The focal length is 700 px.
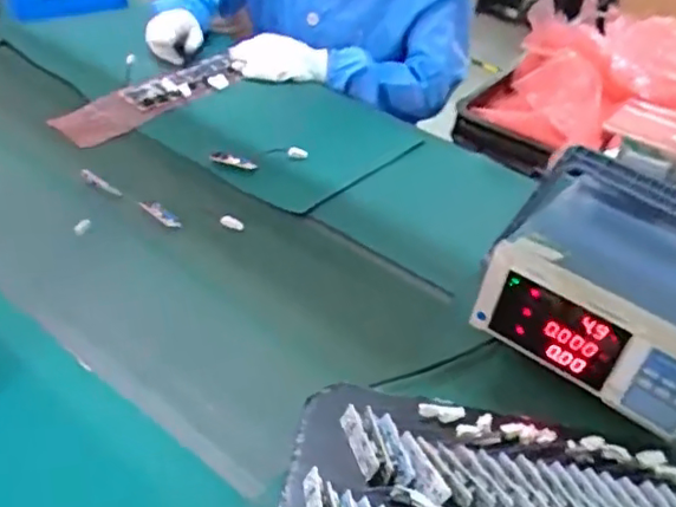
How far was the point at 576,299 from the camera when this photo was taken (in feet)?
2.077

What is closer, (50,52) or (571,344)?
(571,344)

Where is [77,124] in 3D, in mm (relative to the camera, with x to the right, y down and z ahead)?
(-385, -190, 1006)

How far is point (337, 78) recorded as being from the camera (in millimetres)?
1172

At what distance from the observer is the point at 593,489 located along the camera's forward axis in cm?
57.8

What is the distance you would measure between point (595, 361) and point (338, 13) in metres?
0.851

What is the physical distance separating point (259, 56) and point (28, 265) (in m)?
0.502

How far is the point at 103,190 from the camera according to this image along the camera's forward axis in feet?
3.018

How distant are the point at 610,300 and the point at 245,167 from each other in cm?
51.0

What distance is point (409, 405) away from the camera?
2.079ft

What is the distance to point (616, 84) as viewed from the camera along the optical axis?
1.153 m

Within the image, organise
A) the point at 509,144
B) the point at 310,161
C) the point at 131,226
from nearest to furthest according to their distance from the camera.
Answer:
the point at 131,226, the point at 310,161, the point at 509,144

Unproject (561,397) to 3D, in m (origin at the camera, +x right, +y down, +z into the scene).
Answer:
(0.216, 0.141, 0.690)

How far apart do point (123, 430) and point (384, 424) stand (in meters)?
0.237

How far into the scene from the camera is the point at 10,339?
0.630 meters

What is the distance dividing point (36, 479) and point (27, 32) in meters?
0.915

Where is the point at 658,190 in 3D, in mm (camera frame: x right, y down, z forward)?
(324, -62, 740)

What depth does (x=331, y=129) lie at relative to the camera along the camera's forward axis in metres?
1.043

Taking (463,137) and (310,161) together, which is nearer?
(310,161)

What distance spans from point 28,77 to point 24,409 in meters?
0.792

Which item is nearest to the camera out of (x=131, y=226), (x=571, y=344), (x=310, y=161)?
(x=571, y=344)

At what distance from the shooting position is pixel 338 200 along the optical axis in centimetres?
93.2

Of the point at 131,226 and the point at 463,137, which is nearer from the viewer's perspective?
the point at 131,226
